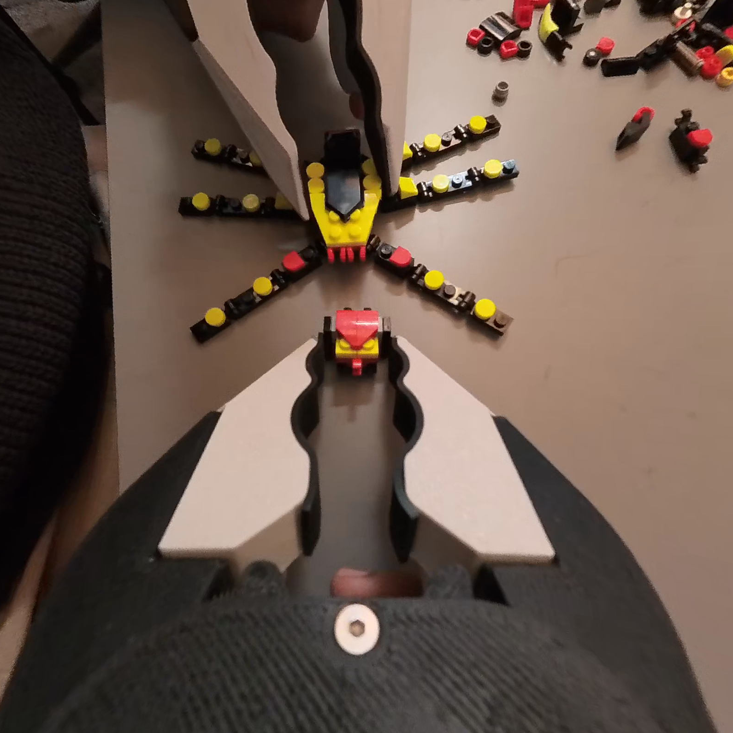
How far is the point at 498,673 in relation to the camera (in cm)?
4.6

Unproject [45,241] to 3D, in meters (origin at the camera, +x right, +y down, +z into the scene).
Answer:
(-0.136, -0.053, 0.156)

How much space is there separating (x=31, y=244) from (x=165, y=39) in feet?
0.489

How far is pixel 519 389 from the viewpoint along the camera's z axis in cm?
15.2

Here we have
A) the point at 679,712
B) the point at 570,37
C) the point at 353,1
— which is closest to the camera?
the point at 679,712

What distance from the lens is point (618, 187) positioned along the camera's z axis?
0.176 m

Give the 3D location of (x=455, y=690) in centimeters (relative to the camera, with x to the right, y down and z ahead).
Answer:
(1.1, 3.9, 4.4)

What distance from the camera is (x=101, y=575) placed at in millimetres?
58

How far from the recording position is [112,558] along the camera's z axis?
0.198ft

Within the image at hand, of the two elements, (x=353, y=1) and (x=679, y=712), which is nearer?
(x=679, y=712)

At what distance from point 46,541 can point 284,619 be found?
7.07 inches

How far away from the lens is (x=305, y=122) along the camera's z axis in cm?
19.2

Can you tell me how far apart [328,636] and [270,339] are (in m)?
0.128

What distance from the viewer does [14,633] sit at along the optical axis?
6.03 inches

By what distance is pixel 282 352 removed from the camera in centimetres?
16.0

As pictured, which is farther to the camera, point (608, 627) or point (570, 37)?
point (570, 37)

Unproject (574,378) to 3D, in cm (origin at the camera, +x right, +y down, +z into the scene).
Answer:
(8.4, 0.5, 15.3)

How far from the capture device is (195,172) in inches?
7.34

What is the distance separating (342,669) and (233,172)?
0.670 ft

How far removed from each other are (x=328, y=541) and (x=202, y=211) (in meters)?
0.158

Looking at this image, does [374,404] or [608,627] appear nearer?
[608,627]

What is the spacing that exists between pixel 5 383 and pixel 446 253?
0.187m

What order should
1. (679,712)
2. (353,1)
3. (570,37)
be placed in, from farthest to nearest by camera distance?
1. (570,37)
2. (353,1)
3. (679,712)
